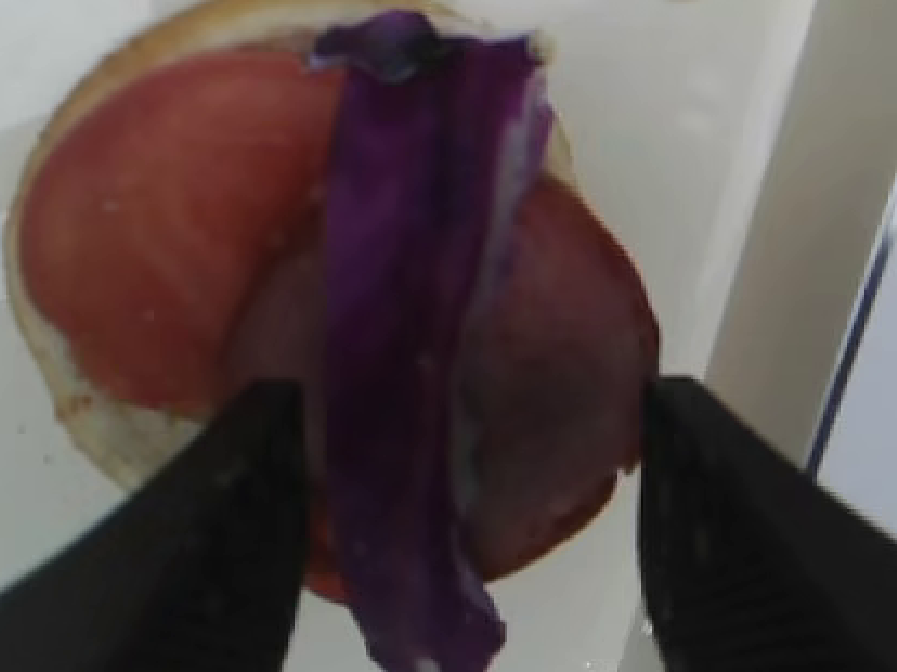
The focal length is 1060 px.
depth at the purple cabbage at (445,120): 5.1 inches.
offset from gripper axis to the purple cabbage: Left by 0.1 inches / up by 1.3 inches.
